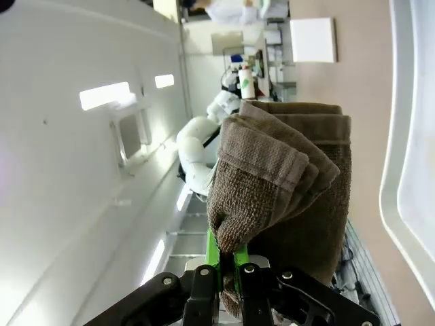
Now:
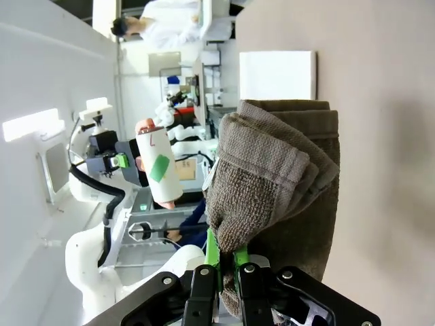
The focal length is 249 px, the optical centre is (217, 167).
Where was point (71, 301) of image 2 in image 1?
[134, 259]
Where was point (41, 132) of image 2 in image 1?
[115, 103]
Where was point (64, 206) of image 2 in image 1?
[135, 171]
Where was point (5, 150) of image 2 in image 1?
[82, 117]
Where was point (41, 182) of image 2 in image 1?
[114, 148]
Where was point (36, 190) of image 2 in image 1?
[110, 154]
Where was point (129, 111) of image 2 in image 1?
[195, 88]
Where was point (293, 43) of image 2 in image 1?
[323, 14]
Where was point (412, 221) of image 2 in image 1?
[380, 92]
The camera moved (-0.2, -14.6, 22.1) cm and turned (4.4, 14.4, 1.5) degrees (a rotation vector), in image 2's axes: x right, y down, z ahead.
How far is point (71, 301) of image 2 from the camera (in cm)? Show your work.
In image 1: (134, 259)
Lens distortion: too large to triangulate
Depth ~ 224.0 cm
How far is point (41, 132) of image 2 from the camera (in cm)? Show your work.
In image 1: (115, 103)
Lens distortion: too large to triangulate
Depth ~ 219.8 cm
